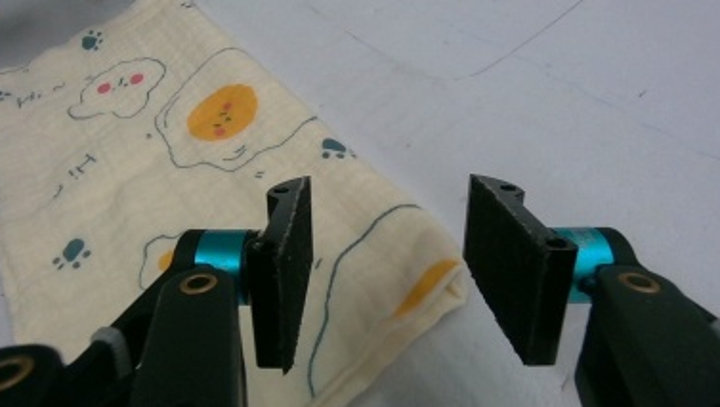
1. Need to know the nearer one: pixel (669, 247) or pixel (512, 178).
pixel (669, 247)
2. What's the distance to pixel (633, 109) from the camera position?
163 millimetres
3. Would you say pixel (615, 220) or pixel (285, 339) is farther from the camera?
pixel (615, 220)
4. If I'm looking through this camera, how far away is pixel (606, 165)?
153 millimetres
5. Judging from the image, how far is pixel (285, 339) from pixel (512, 178)?
114 millimetres
6. Give me the depth of pixel (671, 241).
134 millimetres
